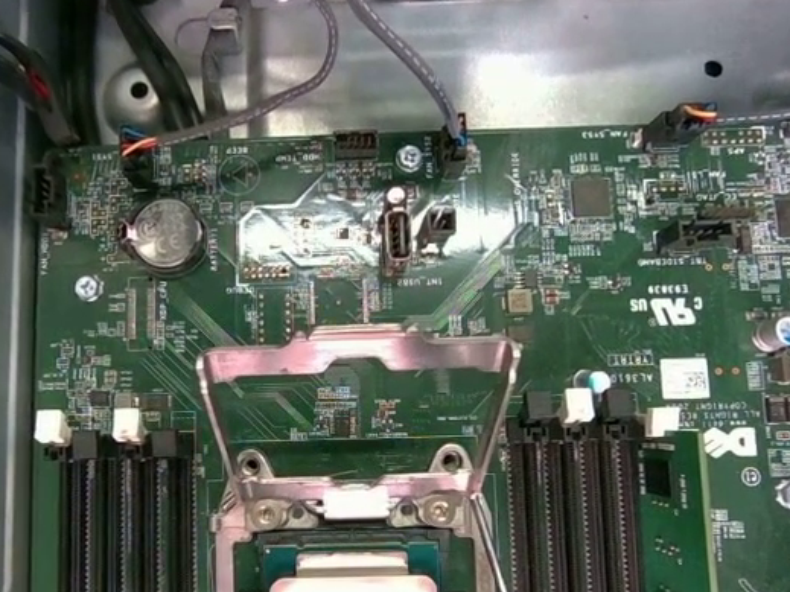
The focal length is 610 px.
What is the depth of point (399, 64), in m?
0.194
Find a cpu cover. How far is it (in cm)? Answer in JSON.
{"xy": [358, 387], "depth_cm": 16.9}
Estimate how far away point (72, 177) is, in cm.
17.9
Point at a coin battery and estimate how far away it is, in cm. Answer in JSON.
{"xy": [168, 233], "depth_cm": 17.0}
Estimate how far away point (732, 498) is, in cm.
16.4
